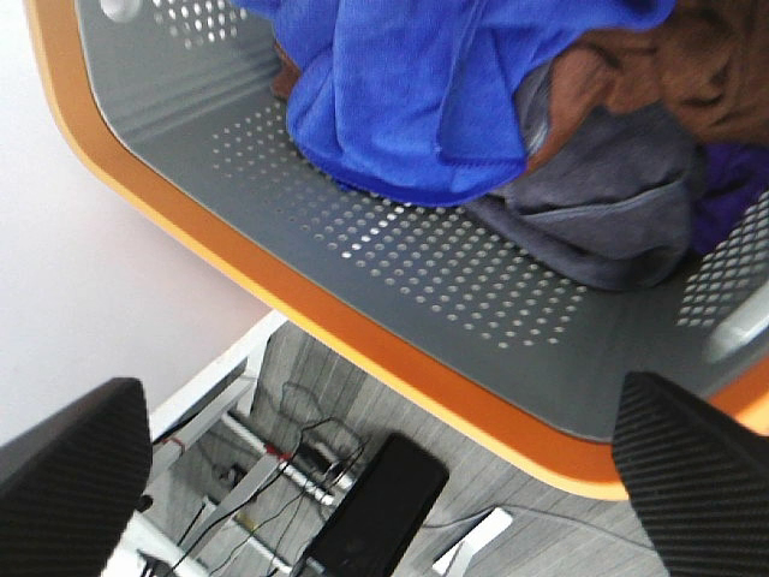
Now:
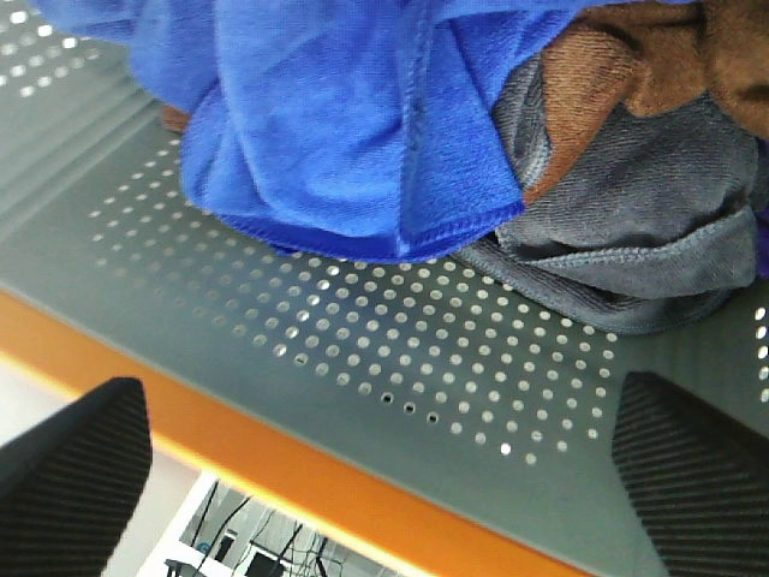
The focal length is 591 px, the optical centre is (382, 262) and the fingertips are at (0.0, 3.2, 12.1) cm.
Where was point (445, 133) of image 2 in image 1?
[477, 100]
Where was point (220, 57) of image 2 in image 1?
[337, 24]
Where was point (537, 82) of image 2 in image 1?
[546, 80]
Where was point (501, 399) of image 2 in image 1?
[489, 308]
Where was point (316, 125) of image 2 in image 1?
[388, 92]
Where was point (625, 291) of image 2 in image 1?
[593, 247]
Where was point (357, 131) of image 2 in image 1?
[415, 103]
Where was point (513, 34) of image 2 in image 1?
[533, 43]
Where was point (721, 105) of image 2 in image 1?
[667, 108]
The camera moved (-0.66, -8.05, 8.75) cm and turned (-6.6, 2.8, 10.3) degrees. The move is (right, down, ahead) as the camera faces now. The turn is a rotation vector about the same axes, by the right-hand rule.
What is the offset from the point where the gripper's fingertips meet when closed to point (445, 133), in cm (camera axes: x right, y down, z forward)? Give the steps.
In image 1: (477, 100)
Lens distortion: small
Corrected for the turn = (477, 100) rotated by (6.6, -2.8, -10.3) degrees = (413, 13)
Parallax in y = 13 - 133 = -120 px
Pixels from centre = 13 - 262 = -249 px
Depth = (focal length × move down - pixels from centre × move ahead) / parallax = (591 × (-8.05) - (-249) × 8.75) / (-120) = (-4757.55 - (-2178.75)) / (-120) = -2578.8 / (-120) = 21.5 cm
Right of the camera = (x - centre x) × depth / focal length = (445 - 382) × 21.5 / 591 = 2.3 cm
Down from the camera = (y - centre y) × depth / focal length = (133 - 262) × 21.5 / 591 = -4.7 cm
From the fingertips = (right, down, depth) - fingertips = (2.3, -4.7, 21.5) - (0.0, 3.2, 12.1) = (2.3, -7.9, 9.4) cm
Between the fingers? no
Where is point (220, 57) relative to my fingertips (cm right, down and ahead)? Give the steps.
In image 1: (337, 24)
Lens distortion: small
Corrected for the turn = (337, 24) rotated by (6.6, -2.8, -10.3) degrees = (254, -45)
Parallax in y = -45 - 57 = -102 px
Pixels from centre = -45 - 262 = -307 px
Depth = (focal length × move down - pixels from centre × move ahead) / parallax = (591 × (-8.05) - (-307) × 8.75) / (-102) = (-4757.55 - (-2686.25)) / (-102) = -2071.3 / (-102) = 20.3 cm
Right of the camera = (x - centre x) × depth / focal length = (220 - 382) × 20.3 / 591 = -5.6 cm
Down from the camera = (y - centre y) × depth / focal length = (57 - 262) × 20.3 / 591 = -7.0 cm
From the fingertips = (right, down, depth) - fingertips = (-5.6, -7.0, 20.3) - (0.0, 3.2, 12.1) = (-5.6, -10.2, 8.2) cm
Between the fingers? no
